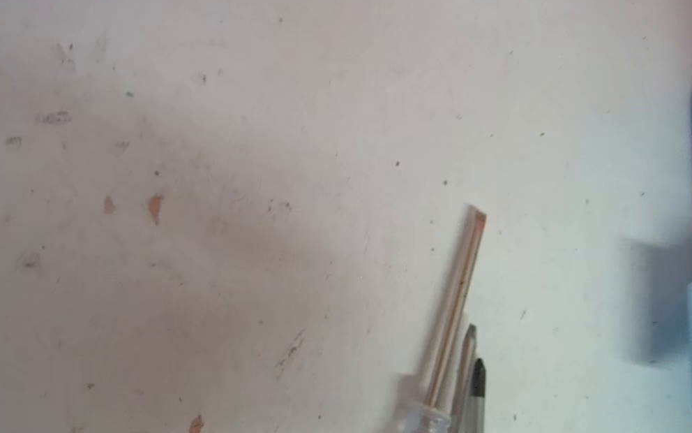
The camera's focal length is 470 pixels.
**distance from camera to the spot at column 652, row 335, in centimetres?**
Approximately 20.9 centimetres.

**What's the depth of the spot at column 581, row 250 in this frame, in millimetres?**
I'd say 201 millimetres.

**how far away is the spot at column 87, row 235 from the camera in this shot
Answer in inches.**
Maybe 5.2 inches.

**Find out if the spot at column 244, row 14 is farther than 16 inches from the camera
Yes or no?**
No.

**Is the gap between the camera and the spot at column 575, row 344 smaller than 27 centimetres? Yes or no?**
Yes.

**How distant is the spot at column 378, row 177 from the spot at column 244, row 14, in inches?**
I'd say 2.7 inches.

